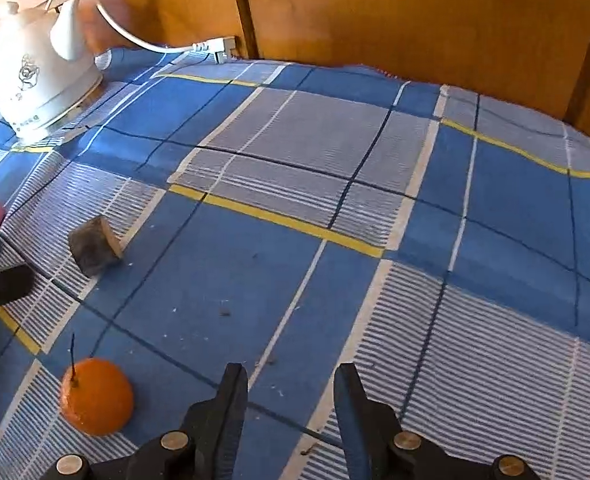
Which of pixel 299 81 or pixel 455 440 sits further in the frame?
pixel 299 81

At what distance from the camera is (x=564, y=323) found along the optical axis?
0.164m

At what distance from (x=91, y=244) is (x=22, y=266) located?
57 mm

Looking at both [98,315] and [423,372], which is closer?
[423,372]

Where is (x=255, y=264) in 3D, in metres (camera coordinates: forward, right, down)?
(0.211, -0.024, 0.015)

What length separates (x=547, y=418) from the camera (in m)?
0.135

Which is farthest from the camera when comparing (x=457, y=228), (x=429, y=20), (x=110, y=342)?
(x=429, y=20)

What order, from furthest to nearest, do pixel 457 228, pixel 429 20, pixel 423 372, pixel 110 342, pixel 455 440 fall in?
pixel 429 20
pixel 457 228
pixel 110 342
pixel 423 372
pixel 455 440

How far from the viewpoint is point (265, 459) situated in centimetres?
14.3

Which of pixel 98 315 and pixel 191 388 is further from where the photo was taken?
pixel 98 315

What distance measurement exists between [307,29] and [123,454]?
0.426 metres

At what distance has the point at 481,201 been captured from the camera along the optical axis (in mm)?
223

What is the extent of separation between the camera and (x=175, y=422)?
0.514 feet

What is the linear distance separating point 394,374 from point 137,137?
0.298 m

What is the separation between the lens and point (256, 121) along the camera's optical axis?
0.300 meters

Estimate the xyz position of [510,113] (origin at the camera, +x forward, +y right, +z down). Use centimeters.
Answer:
(28.8, 21.1, -13.1)

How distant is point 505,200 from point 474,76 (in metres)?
0.176

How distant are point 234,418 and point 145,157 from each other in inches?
10.21

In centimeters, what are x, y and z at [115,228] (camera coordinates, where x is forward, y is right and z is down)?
(24.3, -13.5, -1.1)

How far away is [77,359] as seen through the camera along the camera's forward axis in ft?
0.589

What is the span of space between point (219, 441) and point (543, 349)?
18.0cm

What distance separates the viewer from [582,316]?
164 millimetres

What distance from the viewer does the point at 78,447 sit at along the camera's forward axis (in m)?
0.144
